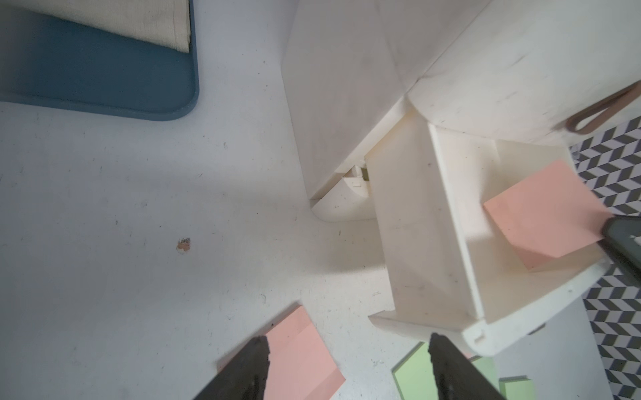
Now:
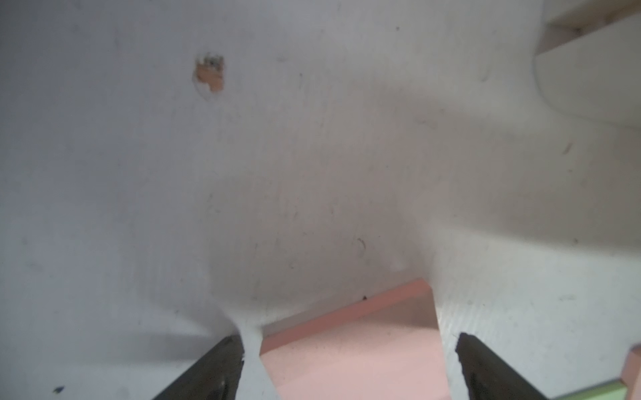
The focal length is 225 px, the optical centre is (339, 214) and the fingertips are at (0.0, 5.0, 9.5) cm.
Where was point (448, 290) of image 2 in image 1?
[315, 307]
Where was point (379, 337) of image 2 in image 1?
[283, 340]
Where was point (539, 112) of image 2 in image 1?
[321, 224]
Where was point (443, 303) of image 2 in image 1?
[314, 315]
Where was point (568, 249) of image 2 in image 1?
[363, 270]
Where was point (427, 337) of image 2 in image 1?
[309, 332]
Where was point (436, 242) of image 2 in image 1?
[299, 285]
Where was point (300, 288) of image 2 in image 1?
[235, 330]
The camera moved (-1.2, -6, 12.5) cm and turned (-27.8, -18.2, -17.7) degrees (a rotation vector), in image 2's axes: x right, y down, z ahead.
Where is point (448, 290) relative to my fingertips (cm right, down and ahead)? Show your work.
Same point in image 1: (315, 307)
Lens distortion: small
Corrected for the turn = (315, 307) rotated by (27.8, 18.2, 17.7) degrees = (378, 194)
Parallax in y = 194 - 290 = -96 px
Pixels from centre = 194 - 214 = -20 px
Depth = (focal length · move down - pixels from centre · move ahead) / parallax = (225 · (-6) - (-20) · 12.5) / (-96) = (-1350 - (-250)) / (-96) = -1100 / (-96) = 11.5 cm
Right of the camera ≈ 5.5 cm
Down from the camera ≈ 3.6 cm
From the fingertips = (right, down, depth) - fingertips = (5.5, 3.6, 11.5) - (0.0, 5.0, 9.5) = (5.5, -1.4, 2.0) cm
Would closing now pinch that exact spot? no
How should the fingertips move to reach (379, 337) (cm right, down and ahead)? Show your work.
Same point in image 1: (283, 340)
Lens distortion: small
Corrected for the turn = (283, 340) rotated by (27.8, 18.2, 17.7) degrees = (343, 210)
Parallax in y = 210 - 337 = -127 px
Pixels from centre = 210 - 214 = -4 px
Depth = (focal length · move down - pixels from centre · move ahead) / parallax = (225 · (-6) - (-4) · 12.5) / (-127) = (-1350 - (-50)) / (-127) = -1300 / (-127) = 10.2 cm
Right of the camera ≈ 1.8 cm
Down from the camera ≈ 5.2 cm
From the fingertips = (right, down, depth) - fingertips = (1.8, 5.2, 10.2) - (0.0, 5.0, 9.5) = (1.8, 0.2, 0.7) cm
Would closing now pinch that exact spot? maybe
